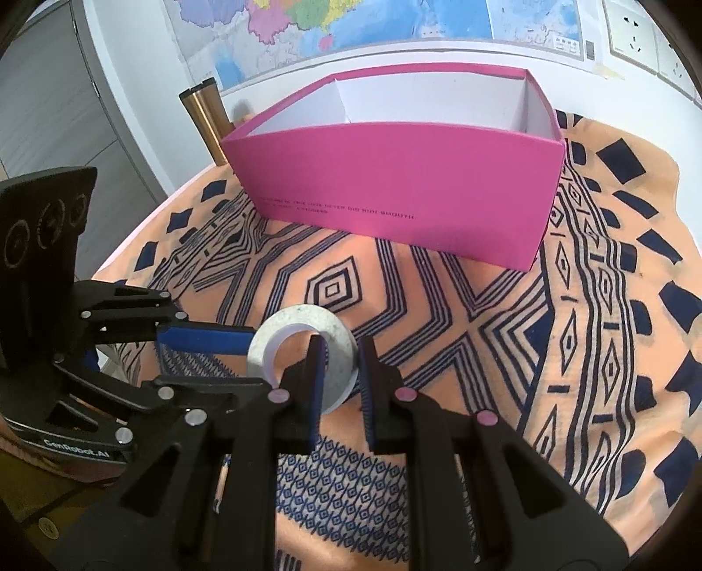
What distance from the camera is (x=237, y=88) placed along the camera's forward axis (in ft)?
1.678

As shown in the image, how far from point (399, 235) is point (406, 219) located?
0.021 meters

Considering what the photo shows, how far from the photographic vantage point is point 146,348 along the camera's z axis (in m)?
0.209

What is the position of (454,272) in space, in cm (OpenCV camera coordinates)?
(8.3, -0.2, 18.4)

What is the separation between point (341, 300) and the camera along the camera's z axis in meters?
0.195

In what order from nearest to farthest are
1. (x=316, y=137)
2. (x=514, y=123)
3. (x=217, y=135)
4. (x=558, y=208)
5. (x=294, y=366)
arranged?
(x=294, y=366)
(x=316, y=137)
(x=558, y=208)
(x=514, y=123)
(x=217, y=135)

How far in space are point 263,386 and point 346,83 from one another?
413 millimetres

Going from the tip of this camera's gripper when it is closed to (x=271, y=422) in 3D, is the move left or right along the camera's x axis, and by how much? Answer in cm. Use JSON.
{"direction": "left", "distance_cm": 2.0}

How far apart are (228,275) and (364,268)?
13.4 centimetres

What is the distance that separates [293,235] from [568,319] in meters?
0.247

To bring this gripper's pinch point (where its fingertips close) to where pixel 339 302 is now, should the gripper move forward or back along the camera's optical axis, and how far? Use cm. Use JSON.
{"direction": "forward", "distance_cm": 6.5}

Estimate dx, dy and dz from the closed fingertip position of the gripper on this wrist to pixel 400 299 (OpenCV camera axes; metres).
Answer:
(0.040, -0.020, 0.053)

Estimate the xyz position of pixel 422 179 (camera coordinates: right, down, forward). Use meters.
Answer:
(0.052, -0.061, 0.158)

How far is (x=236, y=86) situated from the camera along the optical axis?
50.8cm

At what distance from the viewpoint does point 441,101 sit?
0.962 ft

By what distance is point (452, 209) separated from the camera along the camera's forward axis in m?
0.164

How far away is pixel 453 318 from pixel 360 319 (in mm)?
62

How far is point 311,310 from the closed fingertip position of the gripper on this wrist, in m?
0.025

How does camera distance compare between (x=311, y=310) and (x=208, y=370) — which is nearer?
(x=311, y=310)

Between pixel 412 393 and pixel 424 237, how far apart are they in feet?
0.478

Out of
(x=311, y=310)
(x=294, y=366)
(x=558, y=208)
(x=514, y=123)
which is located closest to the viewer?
(x=294, y=366)

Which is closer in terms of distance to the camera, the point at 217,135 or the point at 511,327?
the point at 511,327

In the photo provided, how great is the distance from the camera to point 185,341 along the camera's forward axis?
12.7 cm

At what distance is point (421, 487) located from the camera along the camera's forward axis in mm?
43

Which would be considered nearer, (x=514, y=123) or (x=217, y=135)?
(x=514, y=123)

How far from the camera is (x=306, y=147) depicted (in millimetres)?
184

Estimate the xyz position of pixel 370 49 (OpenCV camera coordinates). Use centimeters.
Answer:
(4.8, -35.6, 31.3)
